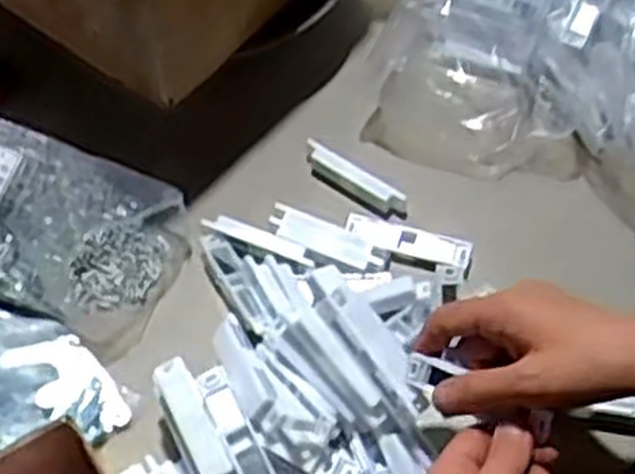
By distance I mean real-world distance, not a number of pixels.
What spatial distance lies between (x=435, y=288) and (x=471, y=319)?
0.11 metres

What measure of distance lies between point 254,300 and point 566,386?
24.0 cm

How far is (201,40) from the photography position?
703mm

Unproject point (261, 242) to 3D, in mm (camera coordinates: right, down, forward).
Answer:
(-41, 4, 703)

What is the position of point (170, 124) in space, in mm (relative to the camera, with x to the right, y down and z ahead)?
(-120, -92, 780)

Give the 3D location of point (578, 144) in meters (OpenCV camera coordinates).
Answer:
(0.202, -0.072, 0.736)

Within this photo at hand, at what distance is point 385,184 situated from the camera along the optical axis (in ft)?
2.35

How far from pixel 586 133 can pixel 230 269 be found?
0.29 m

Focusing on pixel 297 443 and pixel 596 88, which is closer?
pixel 297 443

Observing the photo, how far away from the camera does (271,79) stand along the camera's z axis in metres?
0.76

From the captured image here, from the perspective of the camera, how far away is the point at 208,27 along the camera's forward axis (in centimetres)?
70.3

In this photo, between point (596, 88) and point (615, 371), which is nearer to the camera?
point (615, 371)

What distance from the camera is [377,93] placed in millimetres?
774

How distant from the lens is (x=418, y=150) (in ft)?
2.51

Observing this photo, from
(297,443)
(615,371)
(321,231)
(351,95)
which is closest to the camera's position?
(615,371)

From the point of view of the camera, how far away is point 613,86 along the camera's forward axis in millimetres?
693

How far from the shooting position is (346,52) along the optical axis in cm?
79.4

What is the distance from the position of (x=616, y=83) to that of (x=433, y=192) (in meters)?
0.16

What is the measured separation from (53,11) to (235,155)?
0.21 metres

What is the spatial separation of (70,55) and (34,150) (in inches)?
3.04

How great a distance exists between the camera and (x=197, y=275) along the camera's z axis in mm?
702

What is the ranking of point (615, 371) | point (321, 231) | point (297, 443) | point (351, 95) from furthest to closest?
point (351, 95), point (321, 231), point (297, 443), point (615, 371)
